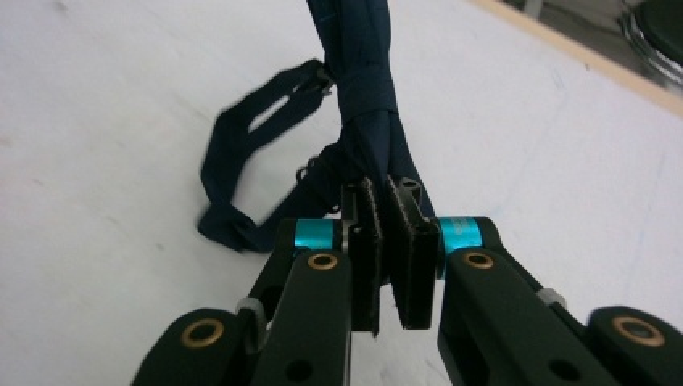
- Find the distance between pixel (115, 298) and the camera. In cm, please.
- 14.0 cm
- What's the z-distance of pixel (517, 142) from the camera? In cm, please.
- 21.9 cm
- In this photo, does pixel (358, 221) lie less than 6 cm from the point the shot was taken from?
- No
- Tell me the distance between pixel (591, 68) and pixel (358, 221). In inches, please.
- 11.5 in
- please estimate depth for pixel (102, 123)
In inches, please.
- 7.2 in
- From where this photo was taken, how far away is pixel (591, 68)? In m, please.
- 0.274 m
